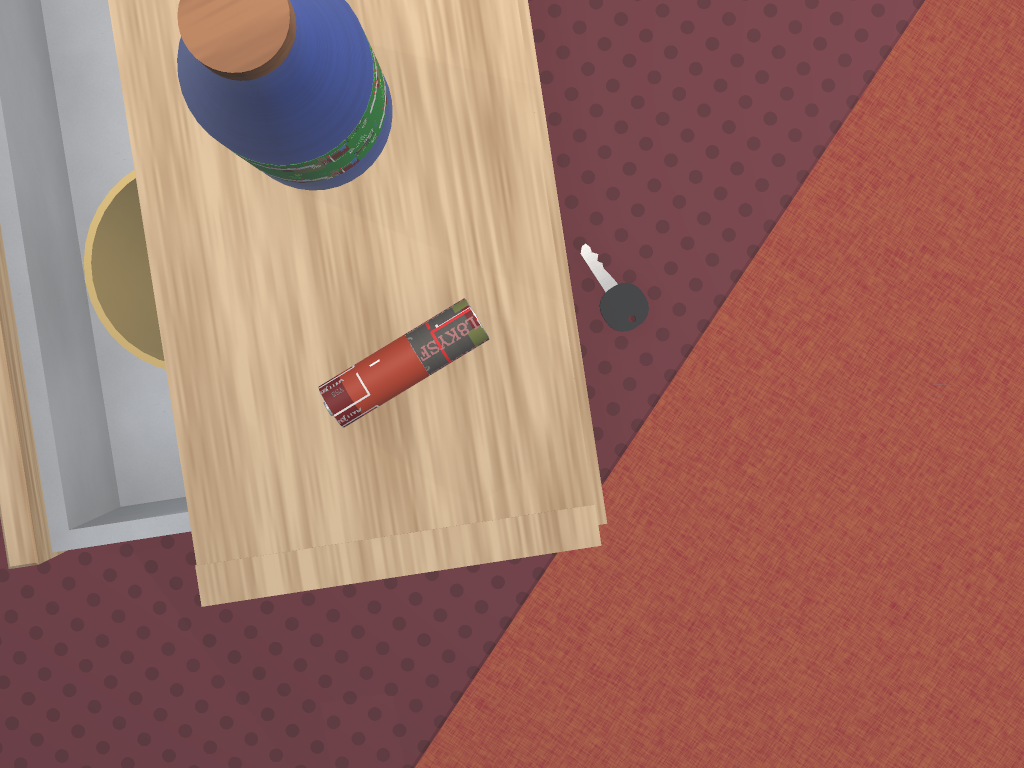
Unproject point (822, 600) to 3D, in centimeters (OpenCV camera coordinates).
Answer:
(29.4, 20.5, 192.1)

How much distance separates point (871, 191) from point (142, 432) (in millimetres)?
1124

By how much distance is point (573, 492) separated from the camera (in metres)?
0.776

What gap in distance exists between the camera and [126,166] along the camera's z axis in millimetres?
927

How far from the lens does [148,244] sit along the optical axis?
2.537ft

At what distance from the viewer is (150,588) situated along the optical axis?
1.109 m

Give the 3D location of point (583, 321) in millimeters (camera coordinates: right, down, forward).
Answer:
(39, -34, 1107)

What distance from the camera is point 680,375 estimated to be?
1915 mm

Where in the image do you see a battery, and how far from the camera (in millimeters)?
(403,363), 757 millimeters

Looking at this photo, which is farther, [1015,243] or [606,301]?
[1015,243]

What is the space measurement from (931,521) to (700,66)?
3.012 feet

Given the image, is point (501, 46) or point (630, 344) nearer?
point (501, 46)

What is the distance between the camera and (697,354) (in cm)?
191.4

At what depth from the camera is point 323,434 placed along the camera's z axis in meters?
0.775

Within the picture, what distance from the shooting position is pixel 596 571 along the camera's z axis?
6.296 feet

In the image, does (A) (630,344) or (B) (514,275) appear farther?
(A) (630,344)

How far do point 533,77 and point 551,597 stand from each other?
3.906ft

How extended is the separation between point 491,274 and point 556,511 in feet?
0.308
